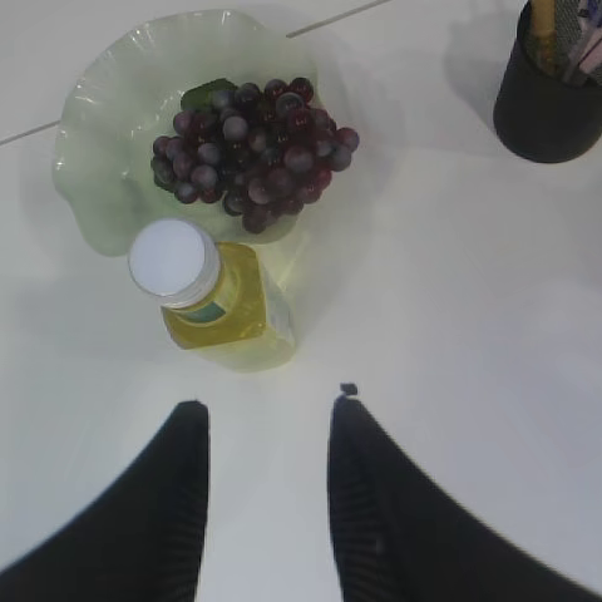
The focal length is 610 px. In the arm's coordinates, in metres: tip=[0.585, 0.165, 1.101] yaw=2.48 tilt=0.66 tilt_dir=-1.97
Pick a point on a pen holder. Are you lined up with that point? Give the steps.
Pen holder: pixel (557, 102)
Where the gripper would land if lowered vertically: (355, 455)
Error right in the picture ≈ 0.136 m
Error up in the picture ≈ 0.216 m
Picture right, in the arm's axes = (cos(yaw), sin(yaw)) = (cos(2.48), sin(2.48)) = (-0.789, 0.614)
Picture up, in the arm's axes = (-sin(yaw), cos(yaw)) = (-0.614, -0.789)
Move = error right × picture right + error up × picture up = 0.136 × (-0.789, 0.614) + 0.216 × (-0.614, -0.789) = (-0.240, -0.087) m
Target = tip + move = (0.585, 0.165) + (-0.240, -0.087) = (0.345, 0.078) m
Length of the move = √((-0.240)² + (-0.087)²) = 0.255 m
Lined up (within 0.02 m)? 0.255 ≥ 0.02, so no
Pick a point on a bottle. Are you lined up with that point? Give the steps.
Bottle: pixel (220, 307)
Where the gripper would land if lowered vertically: (355, 455)
Error right in the picture ≈ -0.060 m
Error up in the picture ≈ 0.074 m
Picture right, in the arm's axes = (cos(yaw), sin(yaw)) = (cos(2.48), sin(2.48)) = (-0.789, 0.614)
Picture up, in the arm's axes = (-sin(yaw), cos(yaw)) = (-0.614, -0.789)
Move = error right × picture right + error up × picture up = -0.060 × (-0.789, 0.614) + 0.074 × (-0.614, -0.789) = (0.002, -0.095) m
Target = tip + move = (0.585, 0.165) + (0.002, -0.095) = (0.587, 0.070) m
Length of the move = √(0.002² + (-0.095)²) = 0.095 m
Lined up (within 0.02 m)? 0.095 ≥ 0.02, so no
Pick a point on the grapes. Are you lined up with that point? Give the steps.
Grapes: pixel (256, 153)
Where the gripper would land if lowered vertically: (355, 455)
Error right in the picture ≈ -0.059 m
Error up in the picture ≈ 0.206 m
Picture right, in the arm's axes = (cos(yaw), sin(yaw)) = (cos(2.48), sin(2.48)) = (-0.789, 0.614)
Picture up, in the arm's axes = (-sin(yaw), cos(yaw)) = (-0.614, -0.789)
Move = error right × picture right + error up × picture up = -0.059 × (-0.789, 0.614) + 0.206 × (-0.614, -0.789) = (-0.080, -0.199) m
Target = tip + move = (0.585, 0.165) + (-0.080, -0.199) = (0.505, -0.034) m
Length of the move = √((-0.080)² + (-0.199)²) = 0.214 m
Lined up (within 0.02 m)? 0.214 ≥ 0.02, so no
